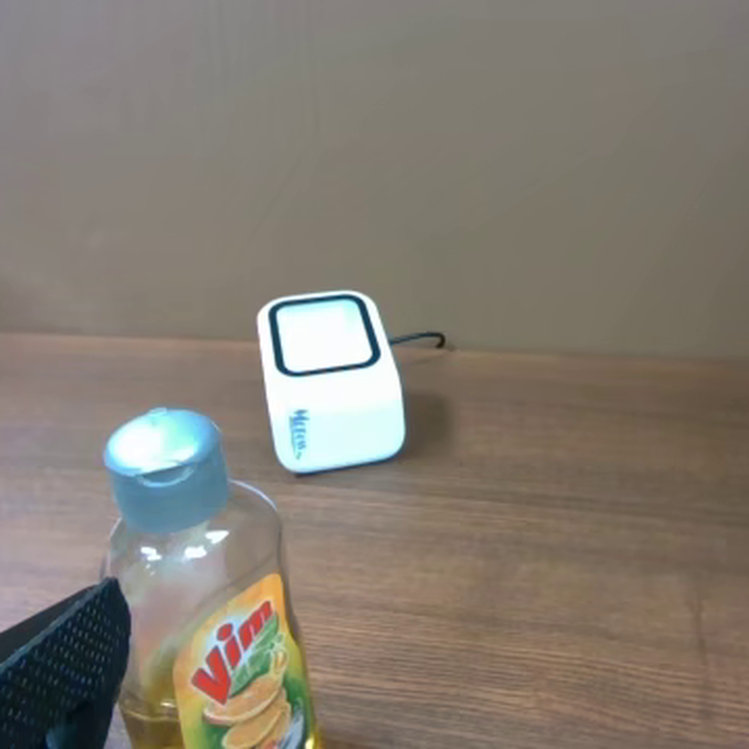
How wide is the white barcode scanner, for grasping purposes, in millimeters?
87 millimetres.
